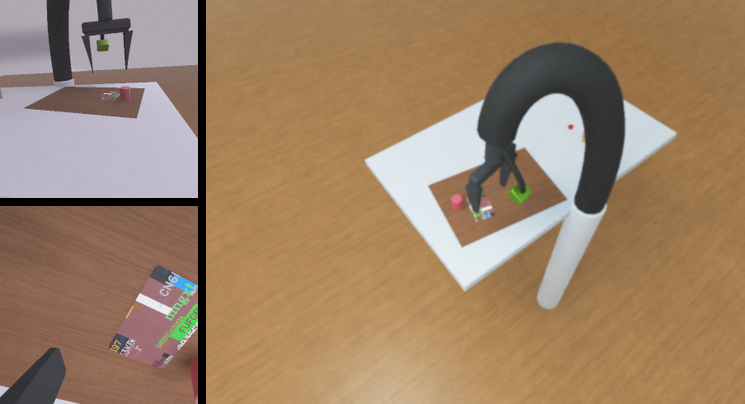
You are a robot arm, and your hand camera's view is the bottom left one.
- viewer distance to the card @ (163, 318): 6.2 inches
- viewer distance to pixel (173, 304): 5.9 inches
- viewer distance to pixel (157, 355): 7.1 inches
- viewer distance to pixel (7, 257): 6.3 inches
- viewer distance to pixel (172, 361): 7.1 inches
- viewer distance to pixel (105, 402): 9.1 inches
